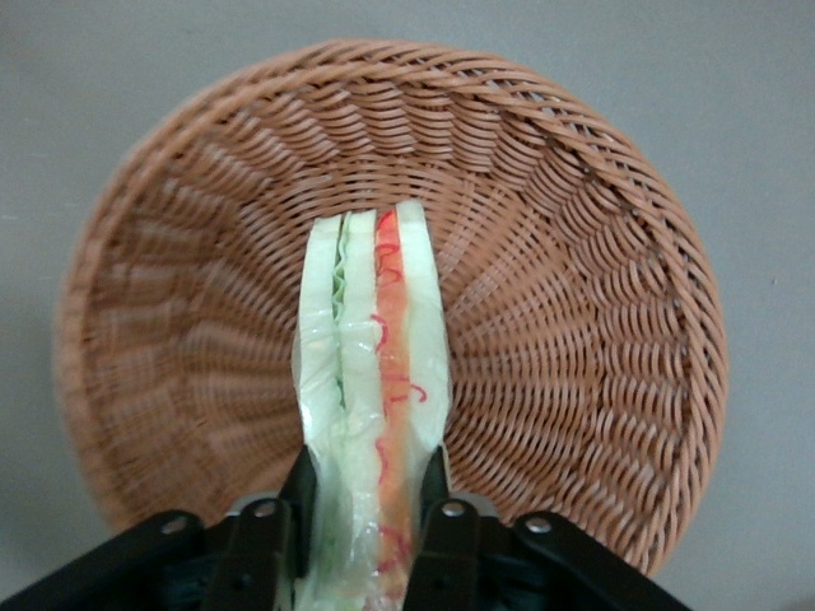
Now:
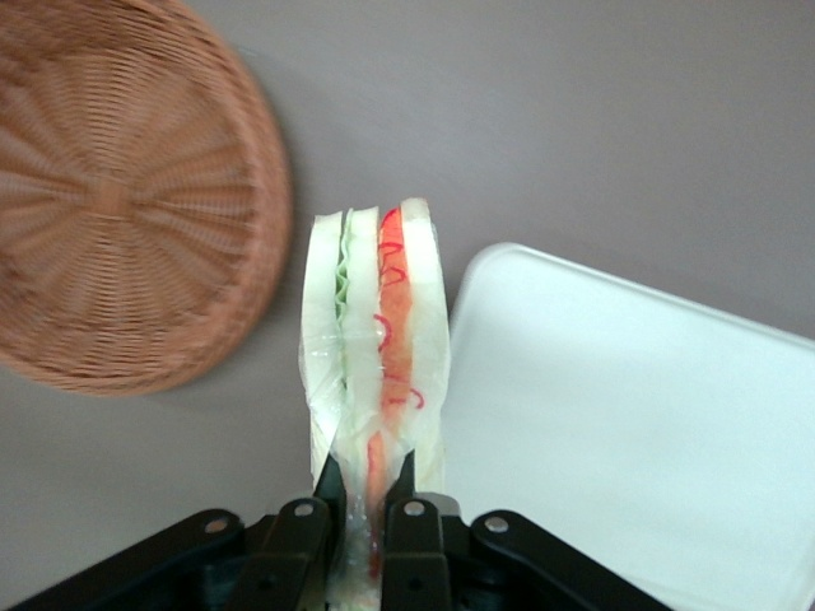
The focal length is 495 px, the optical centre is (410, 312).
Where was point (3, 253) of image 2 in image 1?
[186, 381]
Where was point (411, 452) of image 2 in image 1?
moved
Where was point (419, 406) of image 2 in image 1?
moved
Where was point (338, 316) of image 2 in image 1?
moved
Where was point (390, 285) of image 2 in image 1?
moved
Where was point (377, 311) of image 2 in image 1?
moved
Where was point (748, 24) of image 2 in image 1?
out of view
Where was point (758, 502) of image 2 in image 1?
out of view
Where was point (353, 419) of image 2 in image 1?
moved
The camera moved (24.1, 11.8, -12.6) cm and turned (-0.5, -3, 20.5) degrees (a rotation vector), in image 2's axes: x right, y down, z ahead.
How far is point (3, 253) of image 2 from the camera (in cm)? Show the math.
Same point in image 1: (186, 381)
Lens distortion: small
Corrected for the turn = (186, 381) rotated by (0.5, 3, -20.5) degrees = (253, 443)
Parallax in x = 253 - 3 = 250 px
Pixels from centre = 253 - 410 = -157 px
Depth = (focal length · move right - pixels from centre · move ahead) / parallax = (495 · 24.1 - (-157) · (-12.6)) / 250 = (11929.5 - 1978.2) / 250 = 9951.3 / 250 = 39.8 cm
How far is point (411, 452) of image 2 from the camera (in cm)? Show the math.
Same point in image 1: it moved, so can't triangulate
Depth ≈ 14.0 cm
